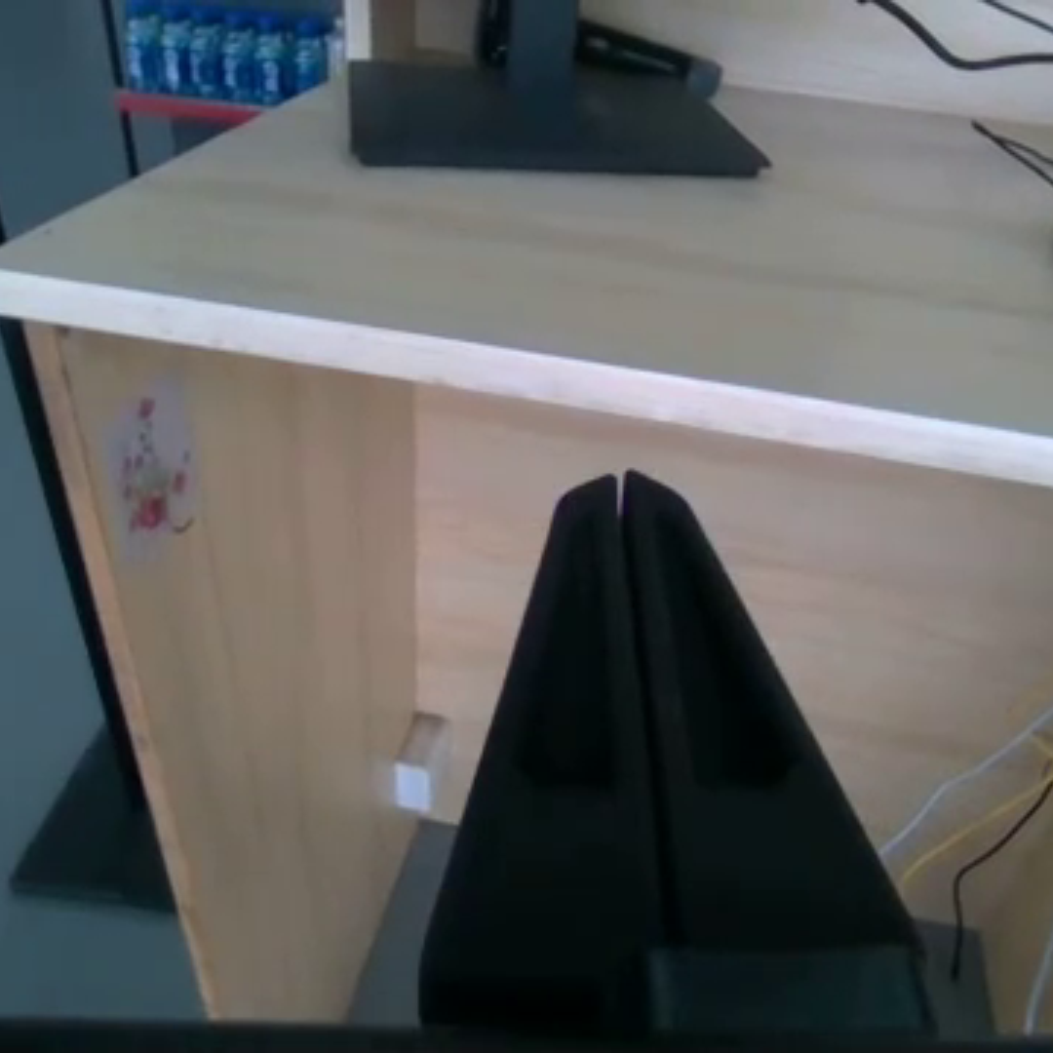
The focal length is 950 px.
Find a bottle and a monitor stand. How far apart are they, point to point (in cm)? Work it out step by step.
Bottle: pixel (238, 45), depth ≈ 123.0 cm
Monitor stand: pixel (542, 115), depth ≈ 53.2 cm
Gap across the image ≈ 56.8 cm
Depth gap = 123.0 - 53.2 = 69.8 cm
Distance = √(gap across the image² + depth gap²) = √(56.8² + 69.8²) = 90.0 cm
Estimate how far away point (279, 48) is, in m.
1.228
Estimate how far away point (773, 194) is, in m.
0.492
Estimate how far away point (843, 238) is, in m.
0.442
